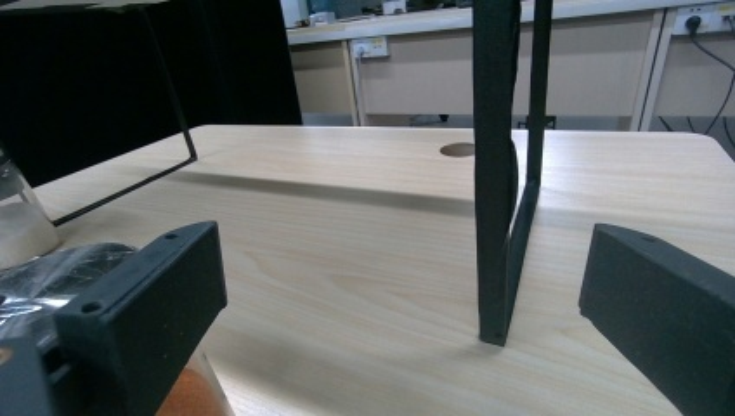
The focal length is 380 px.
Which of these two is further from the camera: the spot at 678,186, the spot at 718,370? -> the spot at 678,186
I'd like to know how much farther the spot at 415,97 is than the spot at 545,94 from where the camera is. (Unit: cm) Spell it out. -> one hundred fifty-three centimetres
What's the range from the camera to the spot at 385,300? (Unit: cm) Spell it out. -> twenty-three centimetres
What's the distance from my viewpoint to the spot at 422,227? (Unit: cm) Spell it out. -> thirty-one centimetres
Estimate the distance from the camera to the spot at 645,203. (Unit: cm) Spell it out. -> thirty-two centimetres
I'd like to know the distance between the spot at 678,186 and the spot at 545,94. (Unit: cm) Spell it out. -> seventeen centimetres
